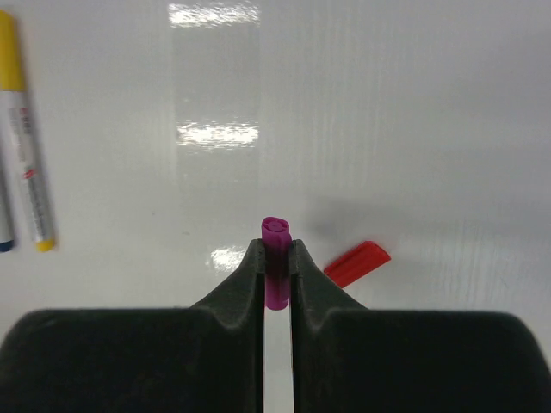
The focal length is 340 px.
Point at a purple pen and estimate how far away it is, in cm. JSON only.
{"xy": [276, 237], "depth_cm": 13.6}
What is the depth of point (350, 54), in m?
0.160
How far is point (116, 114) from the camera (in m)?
0.193
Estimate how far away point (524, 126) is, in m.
0.152
